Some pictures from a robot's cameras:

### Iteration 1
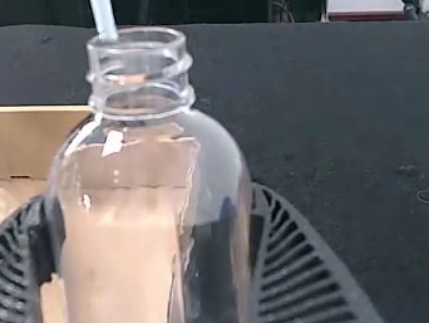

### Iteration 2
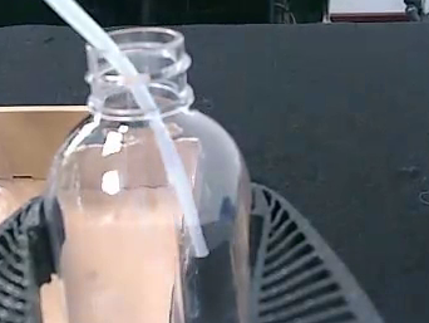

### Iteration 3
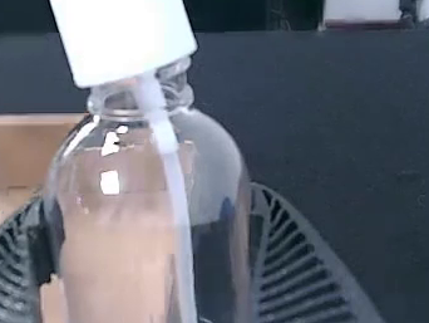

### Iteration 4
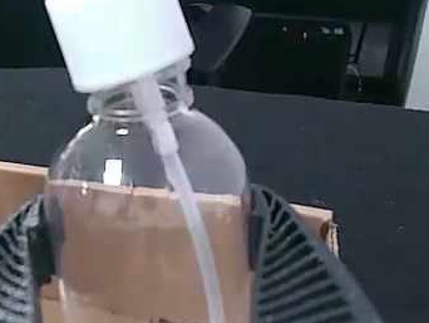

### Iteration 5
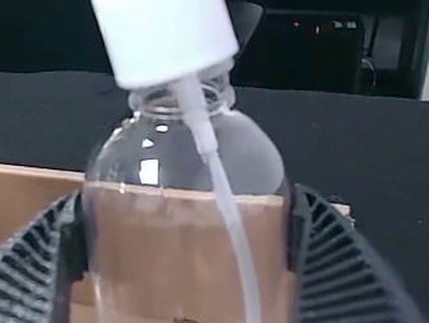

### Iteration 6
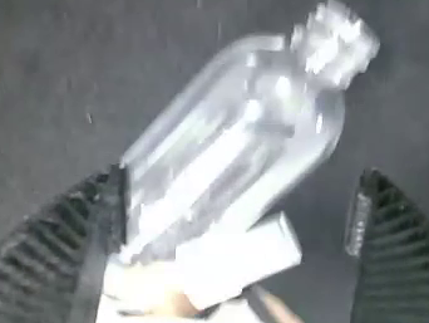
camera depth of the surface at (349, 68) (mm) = 173
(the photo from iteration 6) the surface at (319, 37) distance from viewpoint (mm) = 168
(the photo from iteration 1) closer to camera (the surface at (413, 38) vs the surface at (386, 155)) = surface at (386, 155)
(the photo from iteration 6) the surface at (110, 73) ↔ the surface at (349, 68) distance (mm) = 73
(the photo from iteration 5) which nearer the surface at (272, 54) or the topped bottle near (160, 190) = topped bottle near (160, 190)
